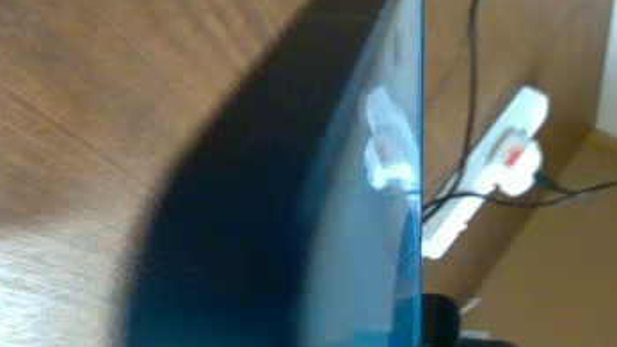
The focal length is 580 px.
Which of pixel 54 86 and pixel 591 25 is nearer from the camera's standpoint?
pixel 54 86

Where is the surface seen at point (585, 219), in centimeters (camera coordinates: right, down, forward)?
(46.2, 7.7, 91.3)

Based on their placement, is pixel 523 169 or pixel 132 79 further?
pixel 523 169

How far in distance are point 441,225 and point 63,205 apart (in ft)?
1.254

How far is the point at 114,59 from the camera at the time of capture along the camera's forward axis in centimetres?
24.5

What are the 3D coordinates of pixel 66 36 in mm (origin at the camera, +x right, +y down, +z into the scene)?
(-89, -51, 227)

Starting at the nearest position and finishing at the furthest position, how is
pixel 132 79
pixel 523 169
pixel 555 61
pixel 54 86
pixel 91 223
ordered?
pixel 54 86 < pixel 132 79 < pixel 91 223 < pixel 523 169 < pixel 555 61

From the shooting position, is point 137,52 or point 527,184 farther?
point 527,184

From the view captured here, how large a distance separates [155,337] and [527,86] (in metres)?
0.615

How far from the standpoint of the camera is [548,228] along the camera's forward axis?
927mm

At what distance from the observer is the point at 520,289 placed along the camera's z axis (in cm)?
89.9

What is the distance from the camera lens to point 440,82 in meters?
0.455

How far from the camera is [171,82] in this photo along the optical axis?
271 millimetres

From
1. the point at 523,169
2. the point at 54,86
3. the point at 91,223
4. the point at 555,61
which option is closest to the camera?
the point at 54,86

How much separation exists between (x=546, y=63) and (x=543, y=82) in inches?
1.21

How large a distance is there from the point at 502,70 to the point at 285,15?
306 mm

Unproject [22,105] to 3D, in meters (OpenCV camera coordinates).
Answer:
(-0.105, -0.025, 0.229)

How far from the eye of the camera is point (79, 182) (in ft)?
0.868

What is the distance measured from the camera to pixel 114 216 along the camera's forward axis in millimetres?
290

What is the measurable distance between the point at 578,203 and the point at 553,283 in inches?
5.85

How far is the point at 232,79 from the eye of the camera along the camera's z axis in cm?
29.5

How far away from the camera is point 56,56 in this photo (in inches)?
8.99
